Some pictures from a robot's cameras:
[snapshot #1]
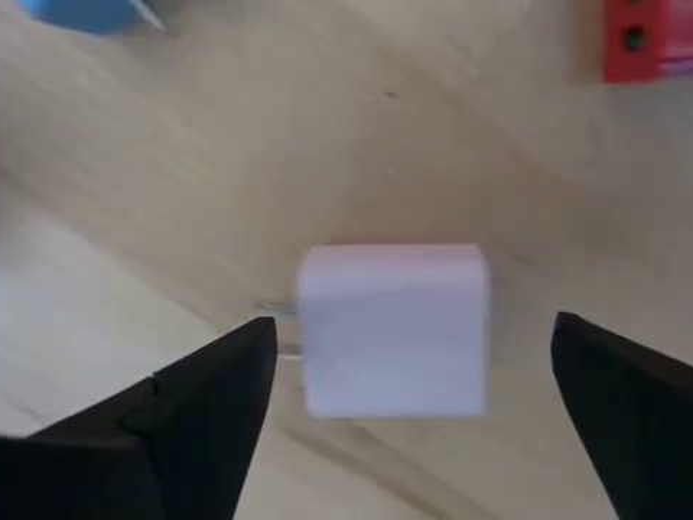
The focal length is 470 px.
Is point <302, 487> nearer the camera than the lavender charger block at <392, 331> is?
no
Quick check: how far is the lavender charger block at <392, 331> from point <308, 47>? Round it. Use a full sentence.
The direct distance between the lavender charger block at <392, 331> and point <308, 47> works out to 7 centimetres.
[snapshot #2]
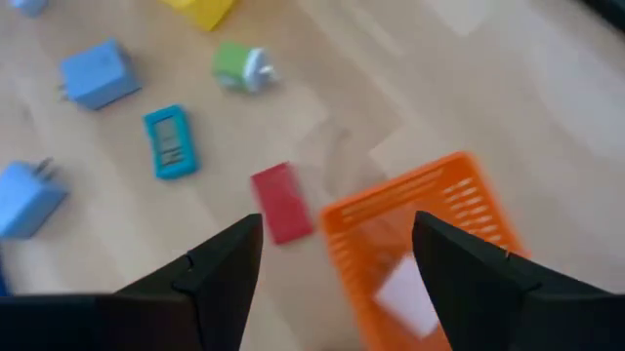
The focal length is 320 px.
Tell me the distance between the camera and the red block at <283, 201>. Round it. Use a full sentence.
The z-distance from the camera to the red block at <283, 201> is 26 centimetres.
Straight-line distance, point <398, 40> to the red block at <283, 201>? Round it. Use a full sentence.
The actual distance between point <398, 40> and the red block at <283, 201> is close to 18 centimetres.
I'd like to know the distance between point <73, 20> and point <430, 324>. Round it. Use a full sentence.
Point <73, 20> and point <430, 324> sit about 45 centimetres from each other.
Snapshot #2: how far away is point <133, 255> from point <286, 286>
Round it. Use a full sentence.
A string stretched from point <286, 286> to point <133, 255> would measure 14 centimetres.
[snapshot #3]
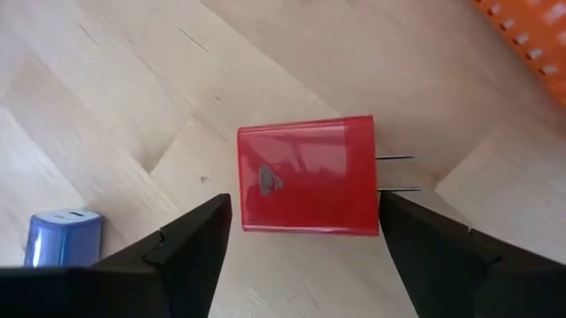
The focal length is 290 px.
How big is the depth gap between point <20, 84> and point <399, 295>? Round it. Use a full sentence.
The extra depth of point <20, 84> over point <399, 295> is 7 centimetres.
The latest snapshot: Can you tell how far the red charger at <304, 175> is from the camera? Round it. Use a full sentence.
In camera coordinates, the red charger at <304, 175> has a depth of 11 centimetres.
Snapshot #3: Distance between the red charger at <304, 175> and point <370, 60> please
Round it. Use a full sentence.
As the crow flies, the red charger at <304, 175> to point <370, 60> is 6 centimetres.
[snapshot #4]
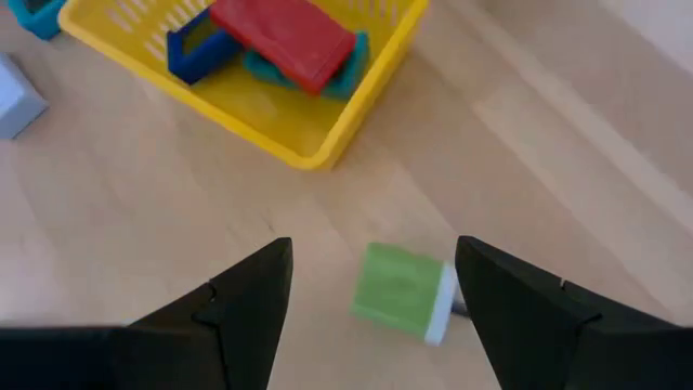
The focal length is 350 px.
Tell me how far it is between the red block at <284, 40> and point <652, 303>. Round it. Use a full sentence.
The 3D distance between the red block at <284, 40> and point <652, 303> comes to 20 centimetres.
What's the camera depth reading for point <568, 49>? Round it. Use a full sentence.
Along the camera's viewing axis, point <568, 49> is 18 centimetres out.
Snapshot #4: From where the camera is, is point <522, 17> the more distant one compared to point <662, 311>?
yes
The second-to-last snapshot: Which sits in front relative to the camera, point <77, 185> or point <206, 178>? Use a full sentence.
Comparing how far point <77, 185> and point <206, 178> are from the camera, the nearer is point <206, 178>.
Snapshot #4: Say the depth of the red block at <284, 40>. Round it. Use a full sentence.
The camera is separated from the red block at <284, 40> by 17 centimetres.
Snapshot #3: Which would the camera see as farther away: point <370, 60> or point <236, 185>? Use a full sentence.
In terms of distance to the camera, between point <370, 60> and point <236, 185> the larger belongs to point <236, 185>.
